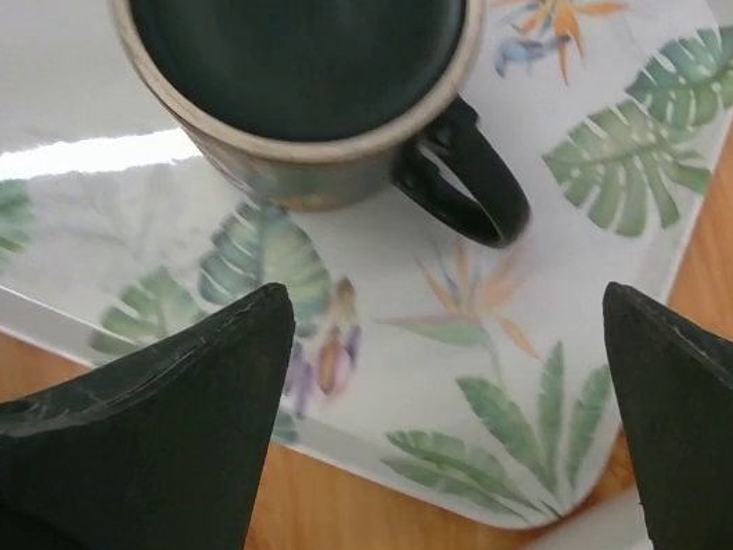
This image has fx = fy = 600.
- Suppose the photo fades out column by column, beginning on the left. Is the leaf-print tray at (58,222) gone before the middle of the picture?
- yes
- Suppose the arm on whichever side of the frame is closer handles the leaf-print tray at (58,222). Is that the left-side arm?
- yes
